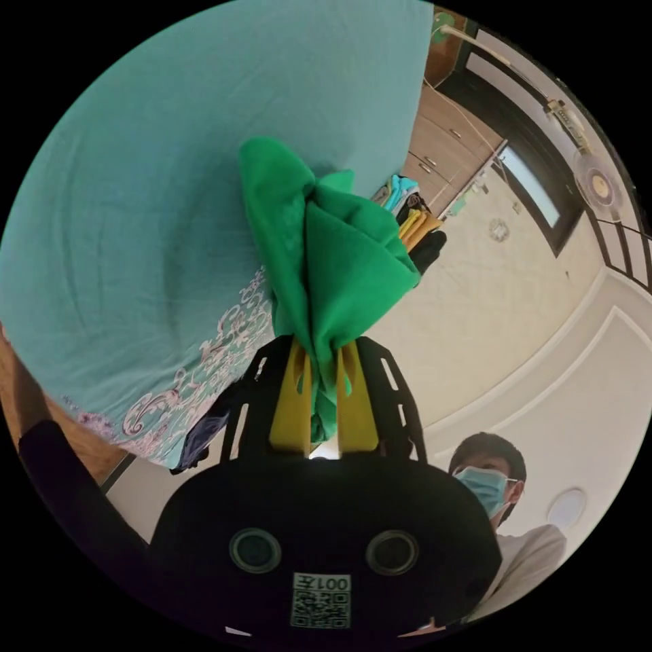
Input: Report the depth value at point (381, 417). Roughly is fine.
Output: About 3 inches.
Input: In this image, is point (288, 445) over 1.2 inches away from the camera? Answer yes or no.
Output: Yes.
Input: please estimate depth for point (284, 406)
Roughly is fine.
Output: About 3 inches.
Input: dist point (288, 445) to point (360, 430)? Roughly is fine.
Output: About 1 inch.
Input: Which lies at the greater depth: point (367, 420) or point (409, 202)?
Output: Point (409, 202).
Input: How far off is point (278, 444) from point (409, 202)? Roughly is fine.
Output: About 23 inches.
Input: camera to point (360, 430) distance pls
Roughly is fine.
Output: About 3 inches.
